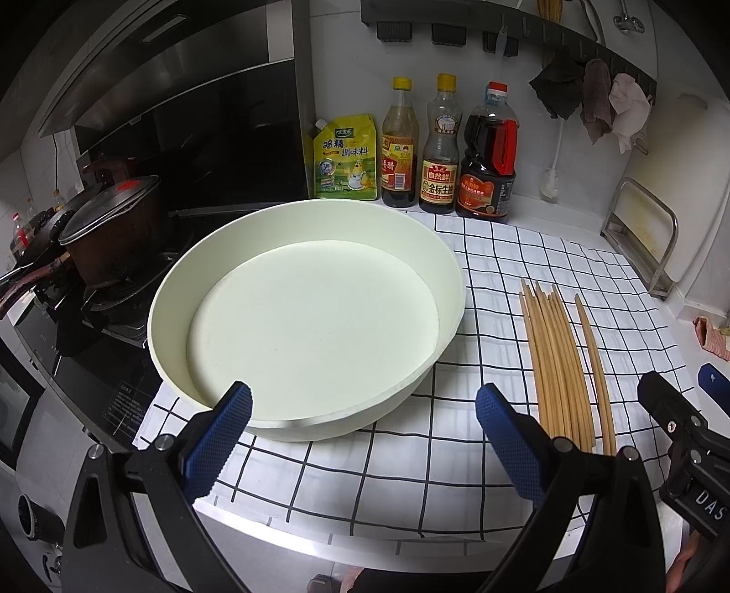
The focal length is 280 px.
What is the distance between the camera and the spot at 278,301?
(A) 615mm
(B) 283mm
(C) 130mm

B

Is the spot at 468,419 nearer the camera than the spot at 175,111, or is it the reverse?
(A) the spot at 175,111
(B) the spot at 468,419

B

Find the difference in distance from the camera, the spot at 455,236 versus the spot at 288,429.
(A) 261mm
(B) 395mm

A

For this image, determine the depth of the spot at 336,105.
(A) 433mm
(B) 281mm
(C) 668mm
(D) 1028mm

A

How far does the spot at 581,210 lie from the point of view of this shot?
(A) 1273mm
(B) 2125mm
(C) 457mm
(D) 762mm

C

